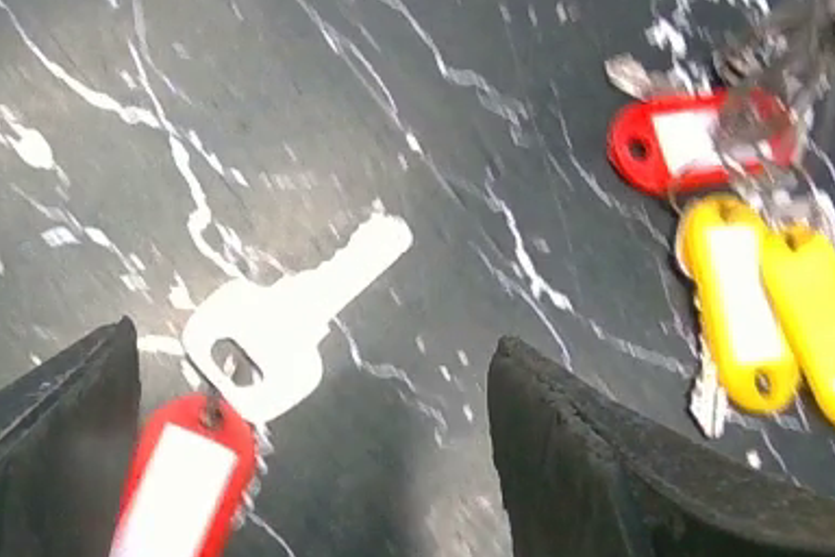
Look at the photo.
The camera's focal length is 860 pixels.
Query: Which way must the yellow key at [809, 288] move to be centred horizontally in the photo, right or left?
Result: left
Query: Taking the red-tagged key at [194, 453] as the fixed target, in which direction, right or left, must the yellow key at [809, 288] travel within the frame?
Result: left
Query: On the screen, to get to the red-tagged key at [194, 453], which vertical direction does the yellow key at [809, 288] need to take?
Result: down
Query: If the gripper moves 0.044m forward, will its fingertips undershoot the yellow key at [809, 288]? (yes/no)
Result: No.
